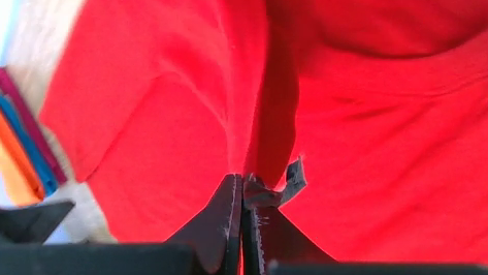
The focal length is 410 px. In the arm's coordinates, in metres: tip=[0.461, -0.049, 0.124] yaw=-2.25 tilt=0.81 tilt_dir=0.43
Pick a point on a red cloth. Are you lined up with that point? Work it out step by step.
Red cloth: pixel (236, 46)
Where the gripper would land if lowered straight down: (381, 91)
Error right in the image ≈ -0.052 m
Error up in the image ≈ 0.026 m
Image right, in the arm's axes = (cos(yaw), sin(yaw)) = (cos(-2.25), sin(-2.25)) = (-0.628, -0.778)
Image up, in the arm's axes = (-sin(yaw), cos(yaw)) = (0.778, -0.628)
Move = error right × image right + error up × image up = -0.052 × (-0.628, -0.778) + 0.026 × (0.778, -0.628) = (0.053, 0.024) m
New position = tip + move = (0.461, -0.049) + (0.053, 0.024) = (0.514, -0.025) m
Length of the move = √(0.053² + 0.024²) = 0.058 m
Lined up (within 0.02 m)? 0.058 ≥ 0.02, so no
